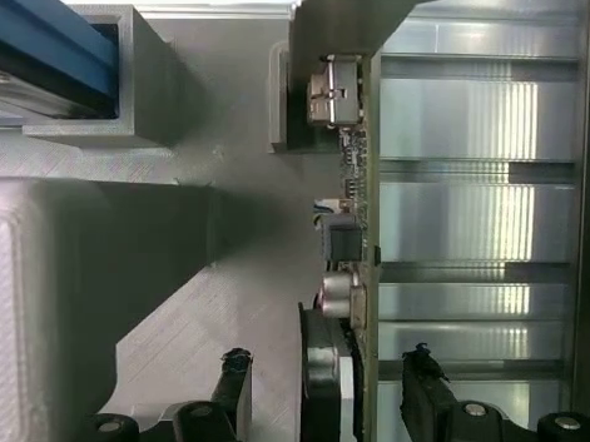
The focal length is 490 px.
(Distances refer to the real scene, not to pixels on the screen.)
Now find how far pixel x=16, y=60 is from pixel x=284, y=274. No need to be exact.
11 centimeters
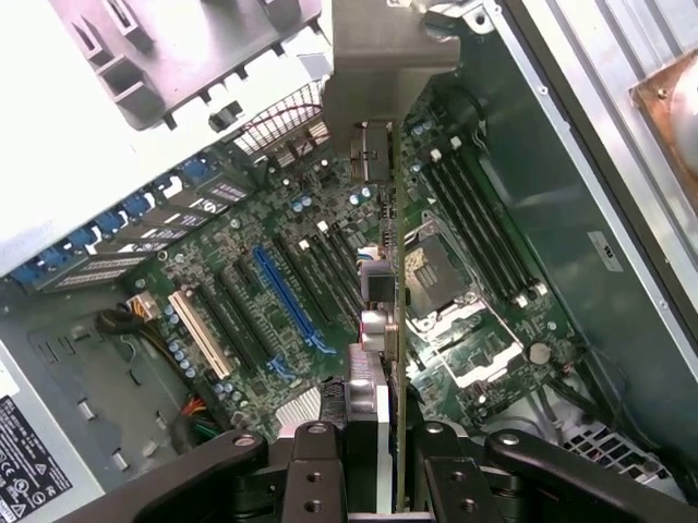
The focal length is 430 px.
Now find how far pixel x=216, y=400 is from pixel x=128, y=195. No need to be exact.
22 centimeters
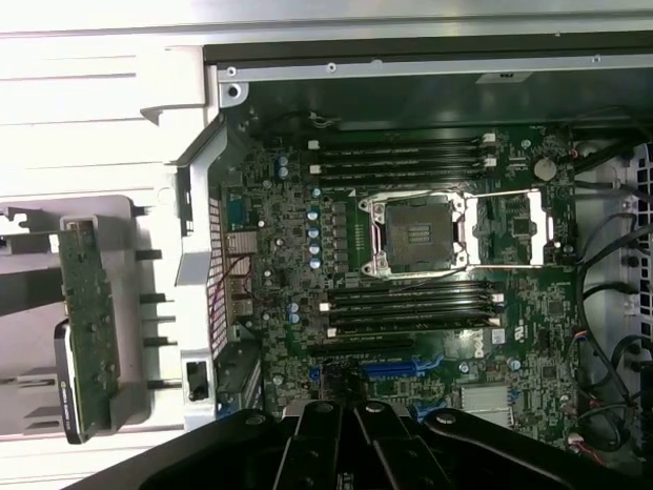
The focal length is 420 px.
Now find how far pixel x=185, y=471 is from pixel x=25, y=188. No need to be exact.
39 centimeters
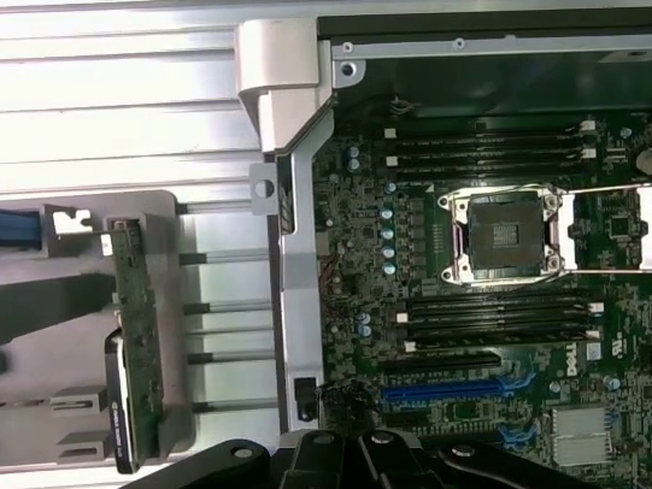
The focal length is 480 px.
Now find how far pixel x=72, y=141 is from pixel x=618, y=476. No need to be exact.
50 centimeters
